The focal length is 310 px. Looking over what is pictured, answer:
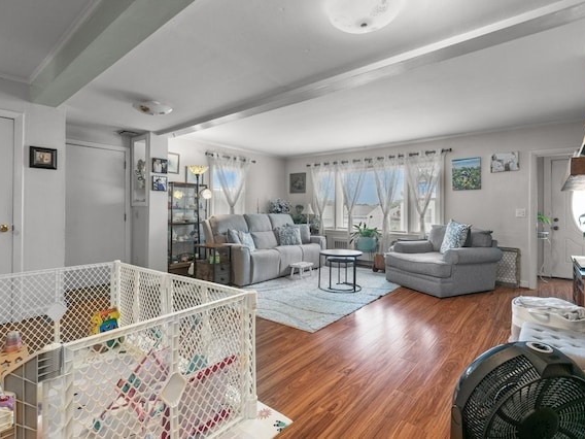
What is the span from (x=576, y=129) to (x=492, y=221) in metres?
1.53

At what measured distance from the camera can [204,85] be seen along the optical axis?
9.61 feet

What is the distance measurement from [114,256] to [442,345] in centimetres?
443

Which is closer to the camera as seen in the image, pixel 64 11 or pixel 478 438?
pixel 478 438

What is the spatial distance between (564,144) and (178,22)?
482 centimetres

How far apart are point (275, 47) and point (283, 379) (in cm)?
229

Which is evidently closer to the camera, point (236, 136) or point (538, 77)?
point (538, 77)

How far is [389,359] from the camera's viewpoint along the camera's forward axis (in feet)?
7.46

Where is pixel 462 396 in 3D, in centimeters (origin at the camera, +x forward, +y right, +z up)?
(94, 52, -54)

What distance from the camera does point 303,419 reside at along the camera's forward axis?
5.33 feet

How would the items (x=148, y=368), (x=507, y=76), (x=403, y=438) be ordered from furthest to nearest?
(x=507, y=76) → (x=403, y=438) → (x=148, y=368)

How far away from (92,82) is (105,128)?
1.76 m

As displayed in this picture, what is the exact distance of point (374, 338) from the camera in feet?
8.67

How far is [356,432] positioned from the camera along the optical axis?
1.53 meters

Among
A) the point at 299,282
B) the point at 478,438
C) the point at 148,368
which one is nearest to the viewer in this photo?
the point at 478,438

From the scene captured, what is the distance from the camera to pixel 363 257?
600cm

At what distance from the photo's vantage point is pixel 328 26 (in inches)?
78.1

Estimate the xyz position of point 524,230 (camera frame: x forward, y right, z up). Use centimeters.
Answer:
(432, 330, -15)

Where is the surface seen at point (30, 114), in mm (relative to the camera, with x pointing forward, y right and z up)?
(3170, -2597, 1038)

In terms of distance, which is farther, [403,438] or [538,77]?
[538,77]

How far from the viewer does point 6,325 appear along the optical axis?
9.58ft

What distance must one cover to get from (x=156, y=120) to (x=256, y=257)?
7.35ft

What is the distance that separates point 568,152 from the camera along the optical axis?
4.05 m
